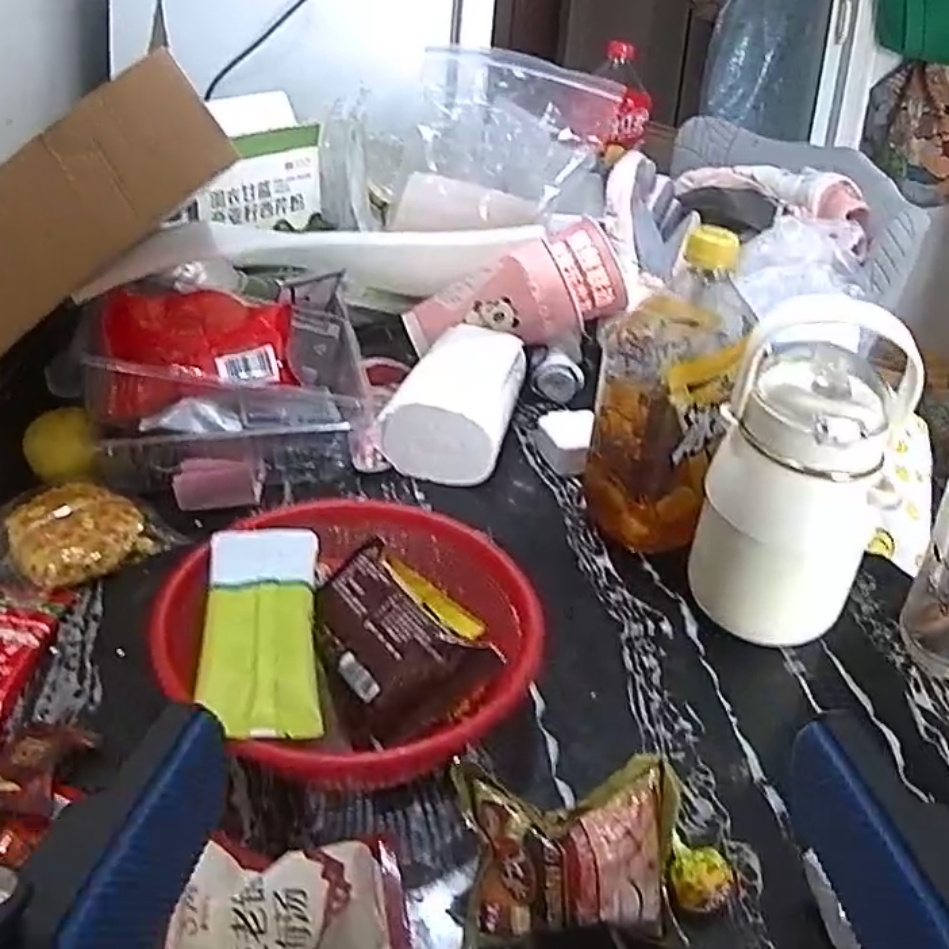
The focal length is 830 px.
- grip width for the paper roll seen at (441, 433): 7.8 centimetres
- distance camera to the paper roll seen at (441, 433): 54.9 centimetres
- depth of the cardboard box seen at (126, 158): 41.2 centimetres
